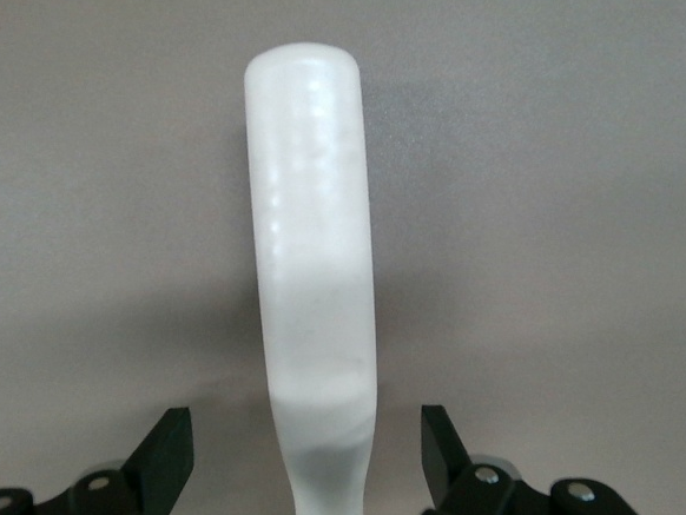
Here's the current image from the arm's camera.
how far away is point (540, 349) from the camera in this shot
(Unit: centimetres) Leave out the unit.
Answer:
20.4
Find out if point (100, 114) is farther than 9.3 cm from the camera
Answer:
yep
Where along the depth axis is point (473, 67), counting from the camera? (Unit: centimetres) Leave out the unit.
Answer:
19.2
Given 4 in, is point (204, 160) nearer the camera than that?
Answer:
nope
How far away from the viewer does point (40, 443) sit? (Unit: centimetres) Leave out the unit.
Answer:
20.8
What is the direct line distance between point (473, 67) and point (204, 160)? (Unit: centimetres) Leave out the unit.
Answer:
12.1
